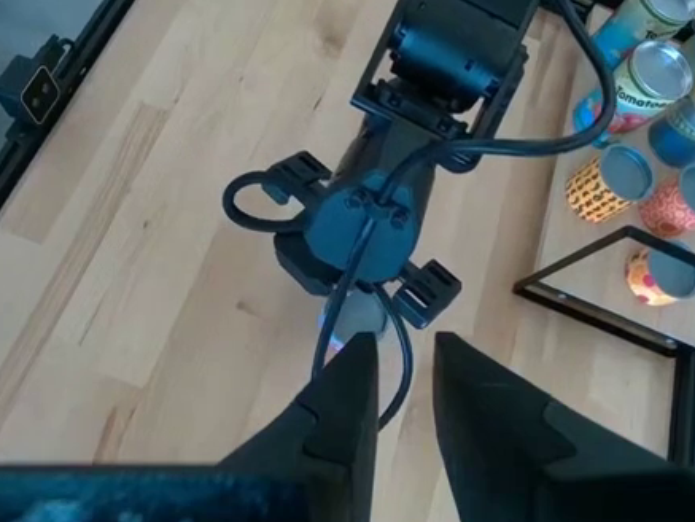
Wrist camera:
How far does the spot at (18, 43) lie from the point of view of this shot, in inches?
54.6 inches

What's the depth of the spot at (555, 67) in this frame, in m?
0.684 metres

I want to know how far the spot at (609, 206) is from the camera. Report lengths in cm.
52.3 centimetres

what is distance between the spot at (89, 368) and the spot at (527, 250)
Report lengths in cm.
46.5 centimetres

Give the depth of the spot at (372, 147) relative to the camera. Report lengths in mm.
289 millimetres

